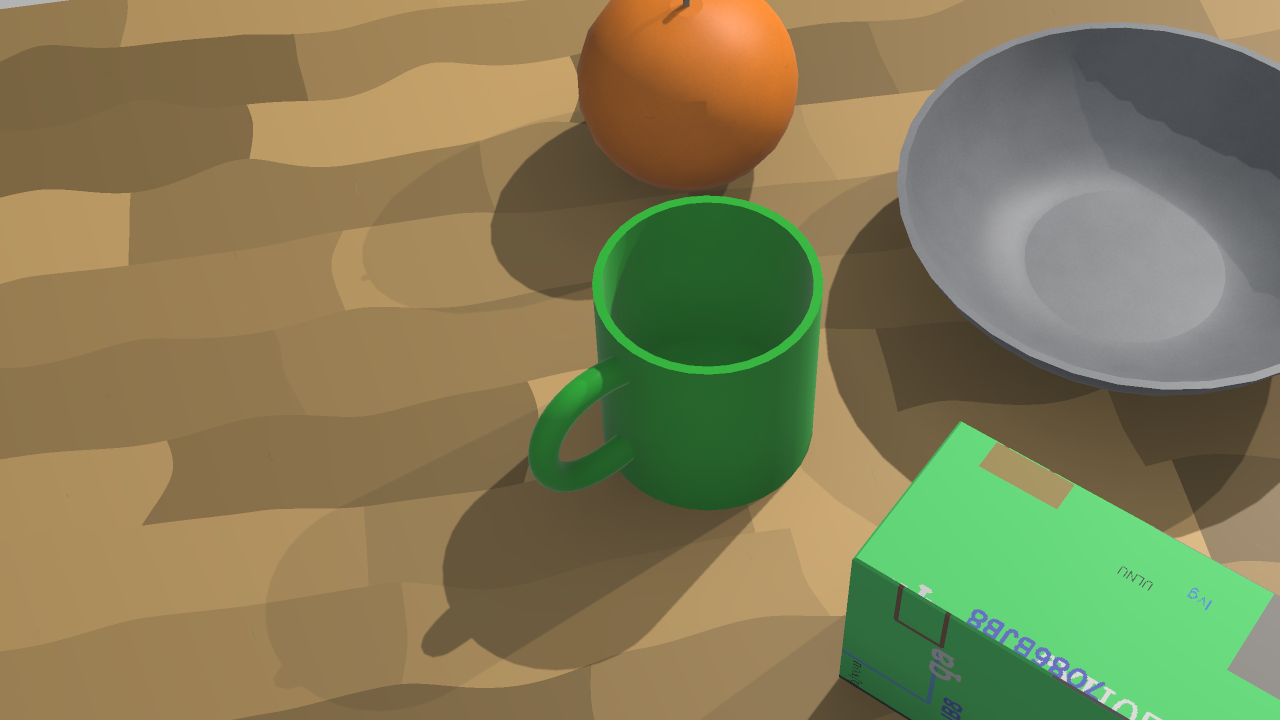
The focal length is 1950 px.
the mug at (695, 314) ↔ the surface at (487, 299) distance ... 8.1 cm
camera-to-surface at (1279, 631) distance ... 53.7 cm
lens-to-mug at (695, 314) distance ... 68.0 cm
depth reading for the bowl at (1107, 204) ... 72.4 cm
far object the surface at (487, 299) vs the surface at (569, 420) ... the surface at (487, 299)
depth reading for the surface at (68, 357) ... 69.9 cm
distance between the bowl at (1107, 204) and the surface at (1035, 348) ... 8.4 cm
